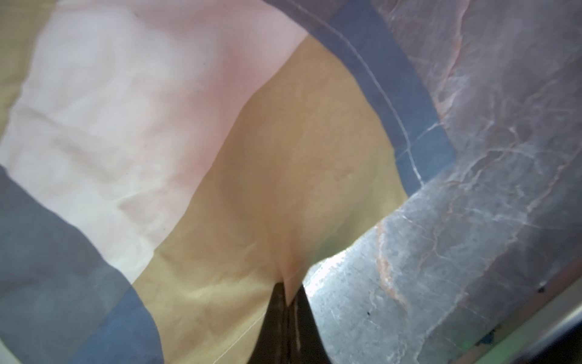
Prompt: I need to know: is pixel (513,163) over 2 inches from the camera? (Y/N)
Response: Y.

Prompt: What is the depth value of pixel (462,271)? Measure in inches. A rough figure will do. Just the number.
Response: 5

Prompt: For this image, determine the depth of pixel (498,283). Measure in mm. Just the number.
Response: 126

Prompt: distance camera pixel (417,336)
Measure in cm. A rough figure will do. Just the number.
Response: 14

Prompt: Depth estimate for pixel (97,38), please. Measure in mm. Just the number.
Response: 116

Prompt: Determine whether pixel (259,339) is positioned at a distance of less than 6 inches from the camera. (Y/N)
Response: Y.

